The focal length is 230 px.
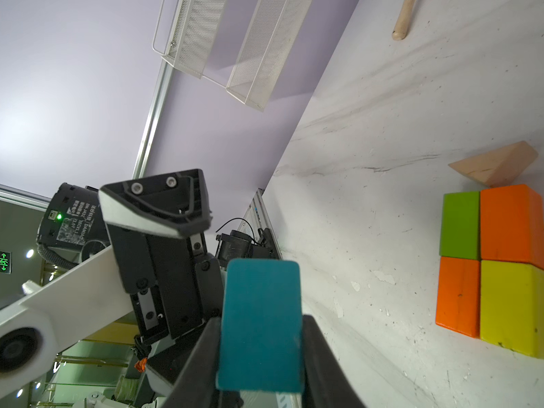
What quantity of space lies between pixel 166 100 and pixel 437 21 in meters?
0.623

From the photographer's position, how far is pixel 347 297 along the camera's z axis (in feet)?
1.170

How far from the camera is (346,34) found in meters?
0.595

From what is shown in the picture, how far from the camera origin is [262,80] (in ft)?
1.742

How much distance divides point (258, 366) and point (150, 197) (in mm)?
107

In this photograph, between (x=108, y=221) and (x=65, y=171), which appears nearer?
(x=108, y=221)

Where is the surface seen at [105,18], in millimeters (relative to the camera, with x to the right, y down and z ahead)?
(-406, -420, 521)

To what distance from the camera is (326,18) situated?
628 millimetres

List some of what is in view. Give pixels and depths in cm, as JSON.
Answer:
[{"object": "tan triangle", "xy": [497, 167], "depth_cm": 21.8}]

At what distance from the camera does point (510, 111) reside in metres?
0.246

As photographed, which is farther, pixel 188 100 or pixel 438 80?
pixel 188 100

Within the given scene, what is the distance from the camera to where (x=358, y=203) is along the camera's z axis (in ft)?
1.279

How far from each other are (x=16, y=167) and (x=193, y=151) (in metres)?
0.513

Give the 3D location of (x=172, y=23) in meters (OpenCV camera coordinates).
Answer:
(-0.251, -0.423, 0.551)

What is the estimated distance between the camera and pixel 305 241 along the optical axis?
0.491 meters

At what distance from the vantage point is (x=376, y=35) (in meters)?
0.478

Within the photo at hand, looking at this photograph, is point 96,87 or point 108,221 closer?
point 108,221

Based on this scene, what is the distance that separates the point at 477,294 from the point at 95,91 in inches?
32.82
